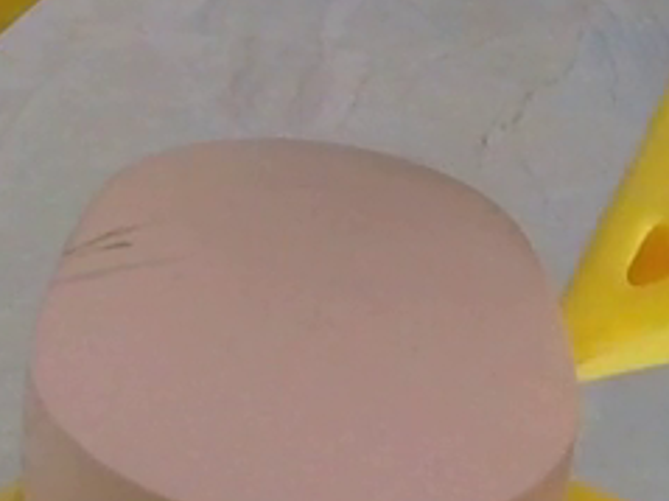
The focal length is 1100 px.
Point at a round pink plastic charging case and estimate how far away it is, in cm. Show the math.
Position in the image: (300, 398)
Edge pixels: (27, 412), (563, 498)
Size in pixels = √((563 − 27)² + (498 − 412)²) = 543 px
Real size ≈ 3.4 cm
Distance = focal length × real size ÷ size in pixels = 1100 × 3.4 ÷ 543 = 6.9 cm
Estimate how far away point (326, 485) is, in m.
0.063
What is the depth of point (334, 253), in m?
0.082
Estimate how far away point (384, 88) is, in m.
0.550
